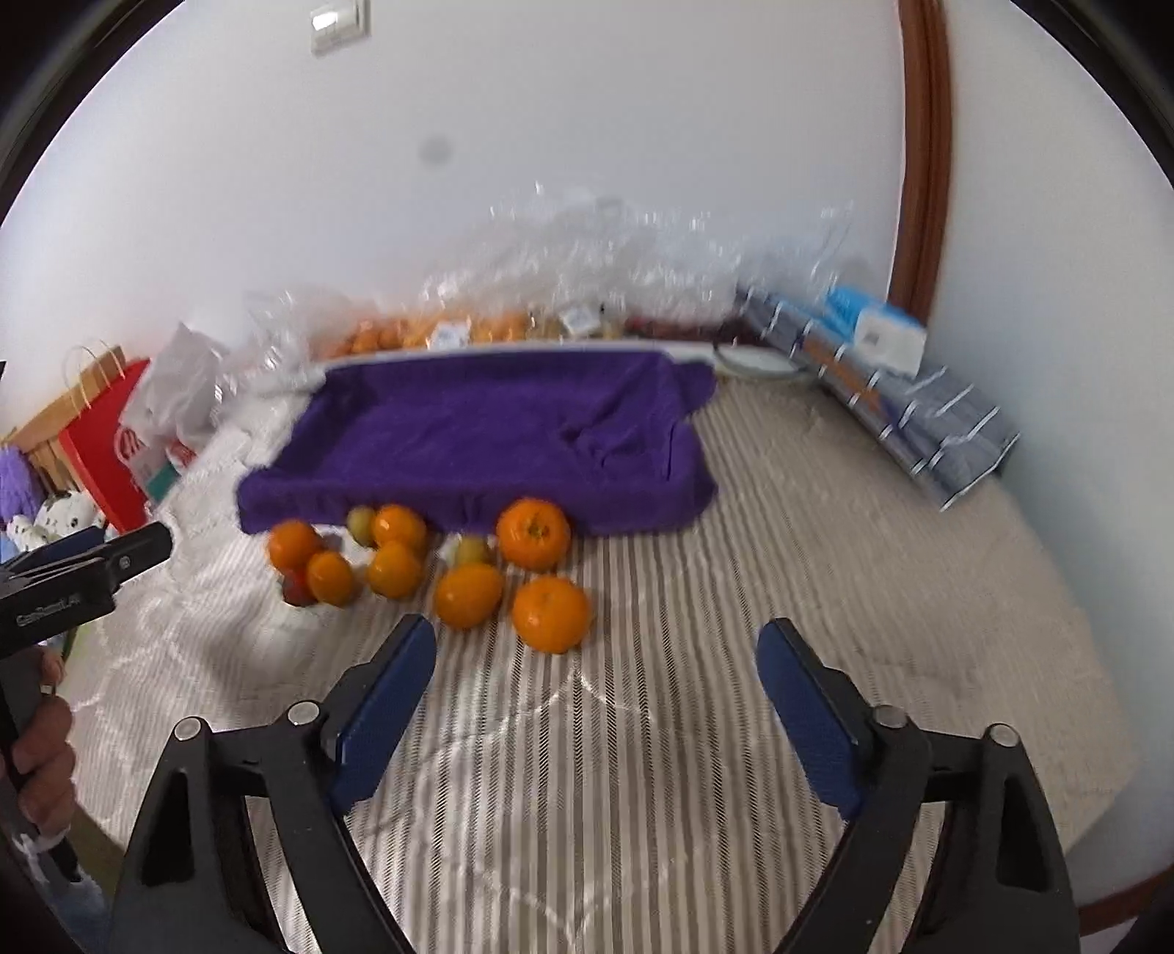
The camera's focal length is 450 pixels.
Q1. From this photo, how wide is the oval orange fruit seen at 552,610?
A1. Approximately 4.0 centimetres

Q2. camera to the oval orange fruit seen at 552,610 distance pls
A2. Approximately 21.8 centimetres

